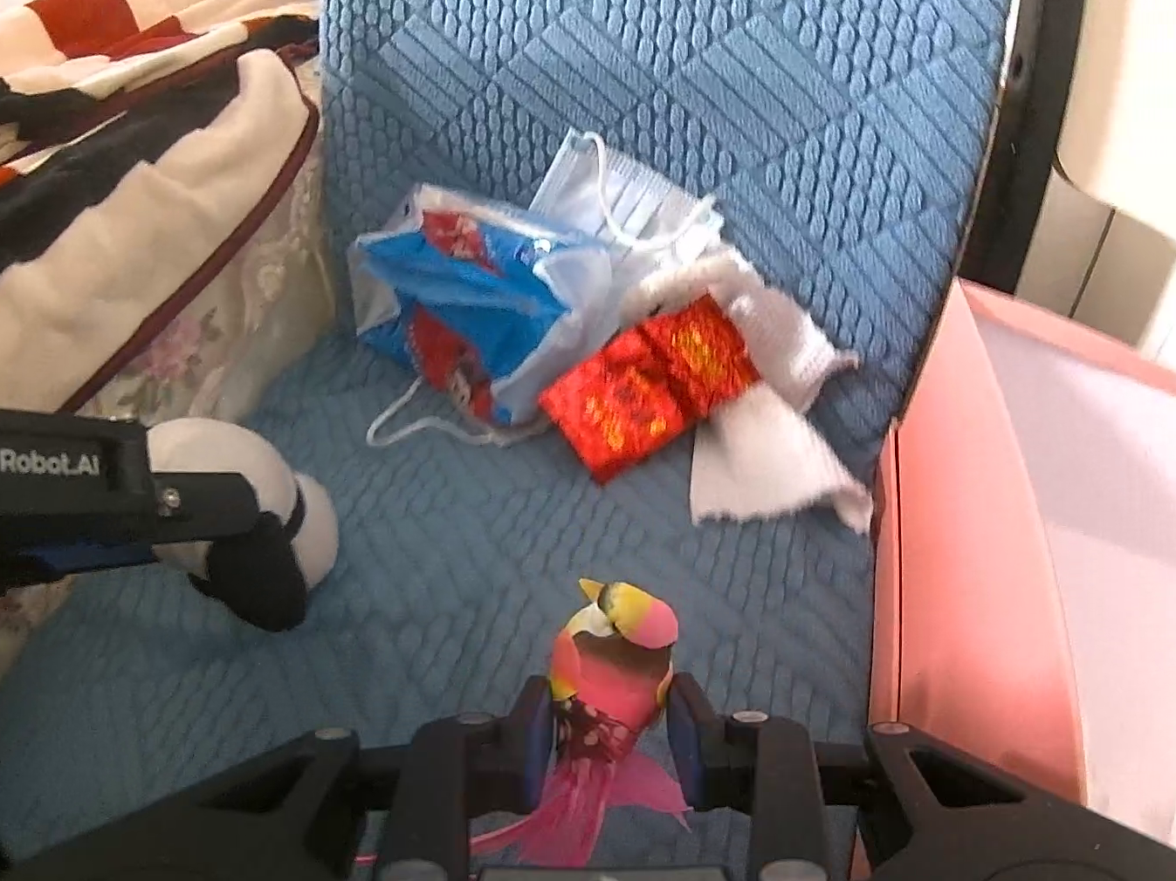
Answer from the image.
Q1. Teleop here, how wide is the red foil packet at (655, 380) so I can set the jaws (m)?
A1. 0.054 m

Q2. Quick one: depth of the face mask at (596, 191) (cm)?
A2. 29.5 cm

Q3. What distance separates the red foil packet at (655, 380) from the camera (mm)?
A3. 297 mm

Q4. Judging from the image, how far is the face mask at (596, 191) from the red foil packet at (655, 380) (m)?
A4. 0.103 m

